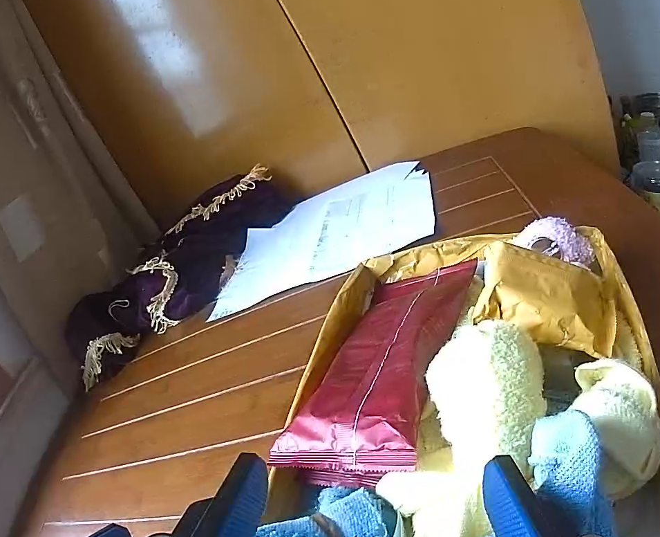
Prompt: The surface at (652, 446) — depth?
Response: 0.111 meters

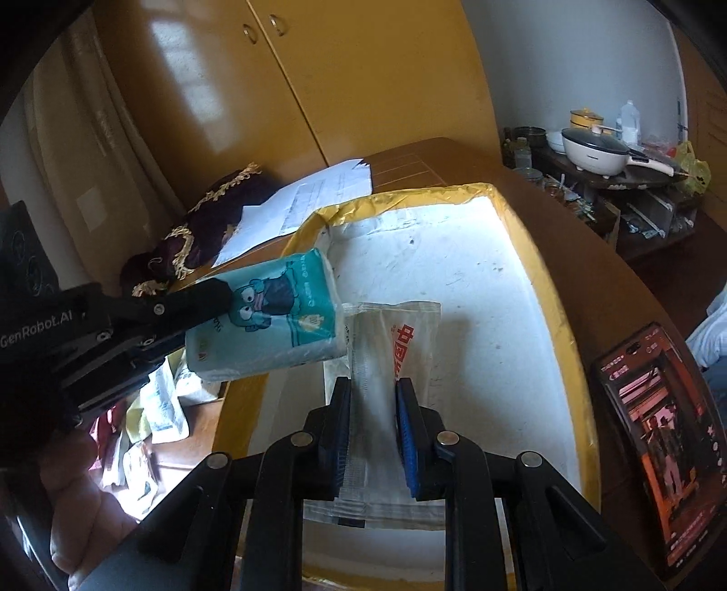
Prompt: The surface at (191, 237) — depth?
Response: 0.438 meters

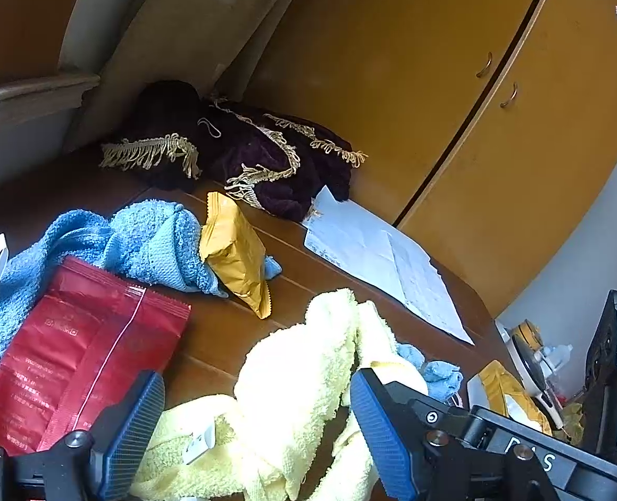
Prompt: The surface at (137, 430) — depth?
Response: 0.071 meters

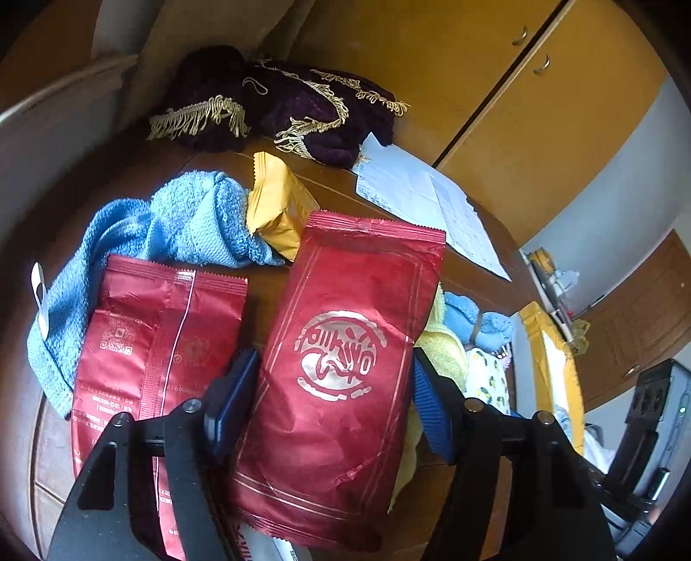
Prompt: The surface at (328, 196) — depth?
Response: 0.265 meters

